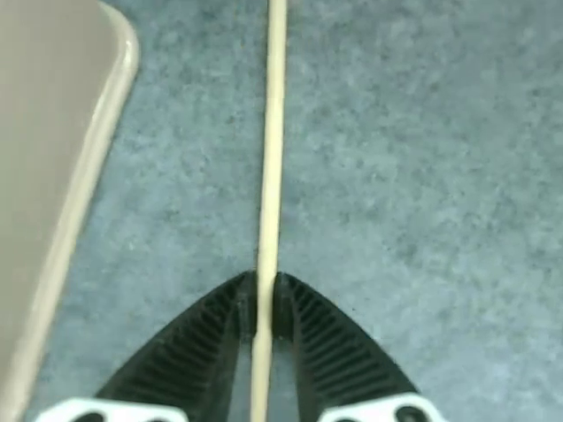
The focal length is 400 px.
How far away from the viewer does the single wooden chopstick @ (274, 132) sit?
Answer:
About 14.1cm.
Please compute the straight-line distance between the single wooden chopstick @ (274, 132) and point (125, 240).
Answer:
About 6.7cm.
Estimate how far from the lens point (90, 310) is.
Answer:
About 14.7cm.
